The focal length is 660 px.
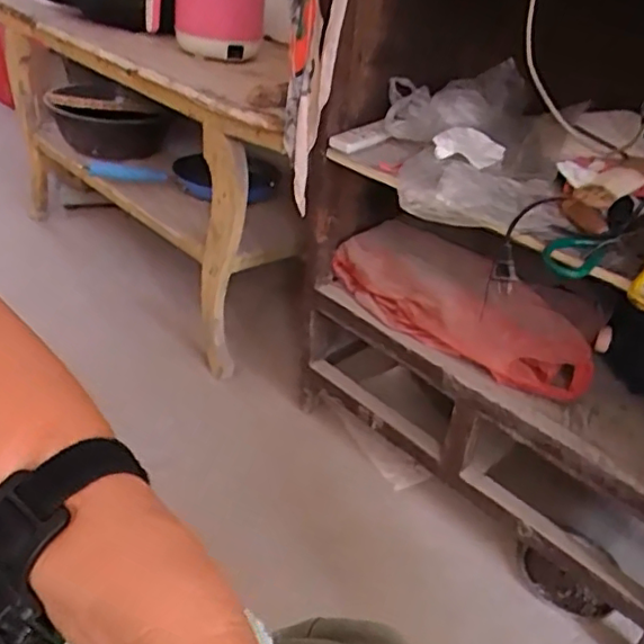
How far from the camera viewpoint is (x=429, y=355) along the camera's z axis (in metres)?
0.91

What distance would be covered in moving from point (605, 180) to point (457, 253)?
253 millimetres

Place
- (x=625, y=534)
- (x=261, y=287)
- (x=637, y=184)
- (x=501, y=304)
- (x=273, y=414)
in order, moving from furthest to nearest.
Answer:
(x=261, y=287)
(x=273, y=414)
(x=625, y=534)
(x=501, y=304)
(x=637, y=184)

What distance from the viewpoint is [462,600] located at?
0.91m

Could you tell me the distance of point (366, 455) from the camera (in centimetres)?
110.7

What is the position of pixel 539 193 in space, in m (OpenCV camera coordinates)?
(0.259, -0.153, 0.774)

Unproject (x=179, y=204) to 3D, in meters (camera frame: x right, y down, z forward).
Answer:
(-0.282, -0.234, 1.310)

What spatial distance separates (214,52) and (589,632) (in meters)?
1.13

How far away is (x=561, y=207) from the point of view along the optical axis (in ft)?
2.44

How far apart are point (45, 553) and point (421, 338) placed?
0.71m

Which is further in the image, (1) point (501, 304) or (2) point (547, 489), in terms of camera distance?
(2) point (547, 489)

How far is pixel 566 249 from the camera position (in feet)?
2.28

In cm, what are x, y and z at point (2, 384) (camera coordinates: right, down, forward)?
(-13.4, 2.6, 28.0)

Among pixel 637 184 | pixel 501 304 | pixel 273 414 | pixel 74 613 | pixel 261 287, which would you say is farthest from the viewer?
pixel 261 287

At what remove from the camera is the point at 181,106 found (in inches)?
41.66

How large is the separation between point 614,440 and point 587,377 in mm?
85

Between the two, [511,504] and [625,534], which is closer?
[511,504]

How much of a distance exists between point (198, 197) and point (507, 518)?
83.8cm

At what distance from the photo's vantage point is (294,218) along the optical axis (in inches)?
49.82

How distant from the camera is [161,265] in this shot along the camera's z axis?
161.6 cm

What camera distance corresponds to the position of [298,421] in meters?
1.16

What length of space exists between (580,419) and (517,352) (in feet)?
0.36

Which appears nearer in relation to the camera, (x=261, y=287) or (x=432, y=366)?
(x=432, y=366)
